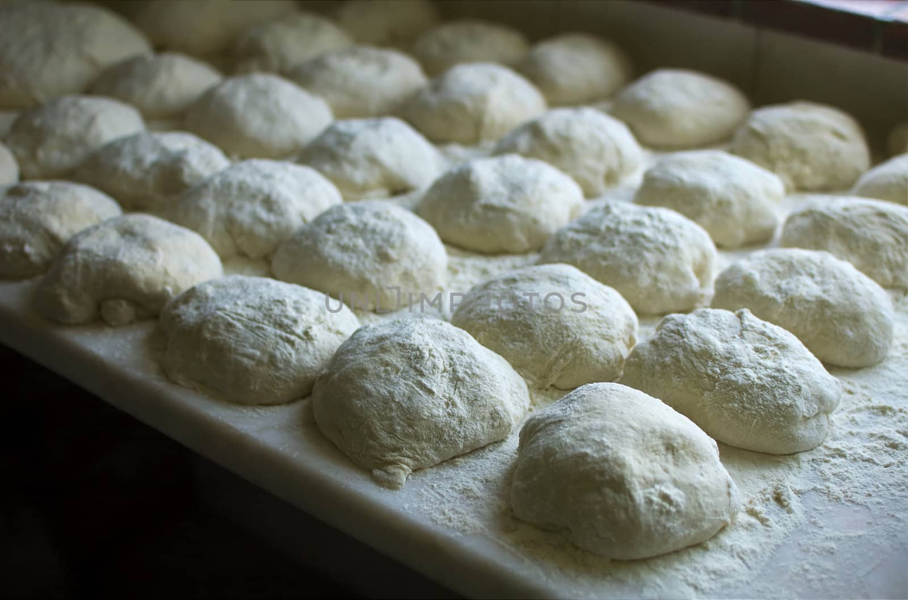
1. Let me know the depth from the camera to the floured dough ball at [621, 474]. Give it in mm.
667
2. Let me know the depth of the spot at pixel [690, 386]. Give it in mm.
748
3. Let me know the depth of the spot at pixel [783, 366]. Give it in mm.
748
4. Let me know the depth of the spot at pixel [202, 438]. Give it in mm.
777
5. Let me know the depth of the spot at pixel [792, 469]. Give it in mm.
731
